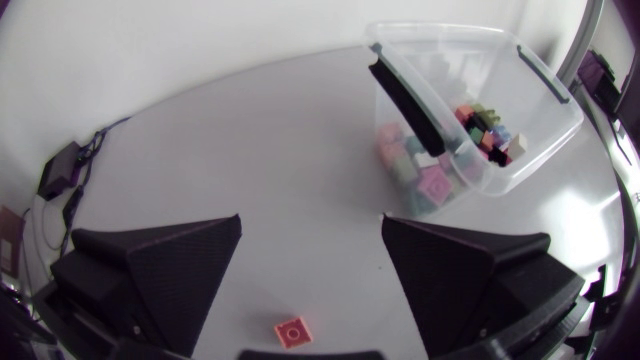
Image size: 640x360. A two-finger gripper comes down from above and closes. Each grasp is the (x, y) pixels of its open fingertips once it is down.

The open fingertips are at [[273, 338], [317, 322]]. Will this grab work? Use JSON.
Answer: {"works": true}

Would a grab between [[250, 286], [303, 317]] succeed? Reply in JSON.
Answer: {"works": false, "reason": "finger_hits_object"}

